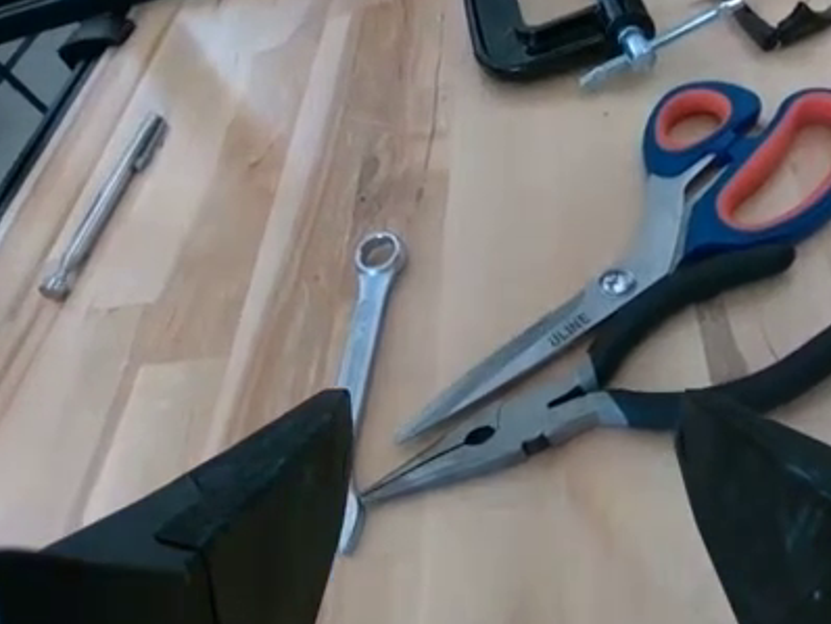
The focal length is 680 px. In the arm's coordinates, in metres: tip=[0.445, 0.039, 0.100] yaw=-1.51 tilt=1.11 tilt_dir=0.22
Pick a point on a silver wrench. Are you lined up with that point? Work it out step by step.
Silver wrench: pixel (378, 255)
Spot straight below the gripper: (603, 597)
Offset right in the image ≈ -0.072 m
Offset up in the image ≈ 0.140 m
Image right, in the arm's axes = (cos(yaw), sin(yaw)) = (cos(-1.51), sin(-1.51)) = (0.061, -0.998)
Image up, in the arm's axes = (-sin(yaw), cos(yaw)) = (0.998, 0.061)
Move = offset right × image right + offset up × image up = -0.072 × (0.061, -0.998) + 0.140 × (0.998, 0.061) = (0.135, 0.080) m
Target = tip + move = (0.445, 0.039) + (0.135, 0.080) = (0.580, 0.119) m
Length of the move = √(0.135² + 0.080²) = 0.157 m
Lined up (within 0.02 m)? 0.157 ≥ 0.02, so no
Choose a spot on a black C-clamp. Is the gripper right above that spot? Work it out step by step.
Black C-clamp: pixel (606, 40)
Spot straight below the gripper: (603, 597)
Offset right in the image ≈ 0.038 m
Offset up in the image ≈ 0.229 m
Image right, in the arm's axes = (cos(yaw), sin(yaw)) = (cos(-1.51), sin(-1.51)) = (0.061, -0.998)
Image up, in the arm's axes = (-sin(yaw), cos(yaw)) = (0.998, 0.061)
Move = offset right × image right + offset up × image up = 0.038 × (0.061, -0.998) + 0.229 × (0.998, 0.061) = (0.231, -0.024) m
Target = tip + move = (0.445, 0.039) + (0.231, -0.024) = (0.676, 0.015) m
Length of the move = √(0.231² + (-0.024)²) = 0.232 m
Lined up (within 0.02 m)? 0.232 ≥ 0.02, so no
